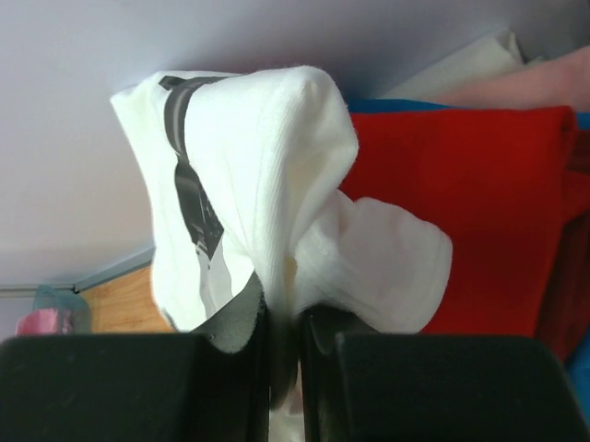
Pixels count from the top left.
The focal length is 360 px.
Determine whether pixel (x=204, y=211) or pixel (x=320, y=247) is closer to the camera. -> Pixel (x=320, y=247)
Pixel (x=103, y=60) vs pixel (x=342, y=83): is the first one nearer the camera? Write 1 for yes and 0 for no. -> 1
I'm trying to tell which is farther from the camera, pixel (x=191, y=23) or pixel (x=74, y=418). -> Pixel (x=191, y=23)
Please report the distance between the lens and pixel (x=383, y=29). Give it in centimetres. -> ~20.0 cm
